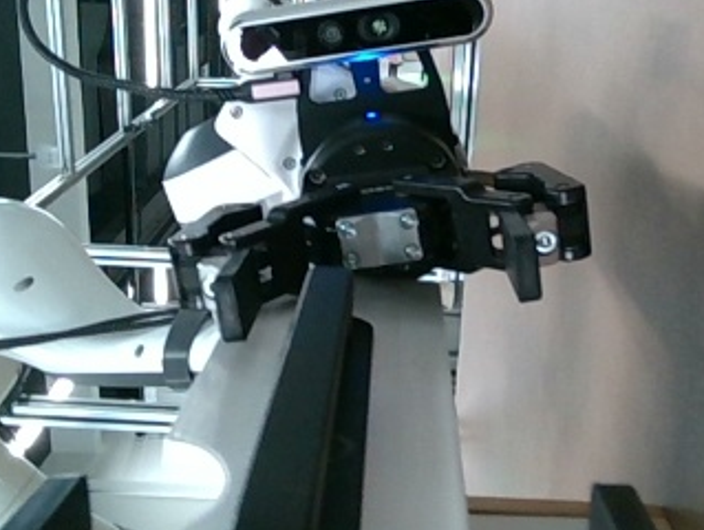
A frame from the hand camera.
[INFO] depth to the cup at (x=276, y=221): No cup in this image.
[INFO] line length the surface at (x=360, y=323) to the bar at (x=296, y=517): 100 mm.
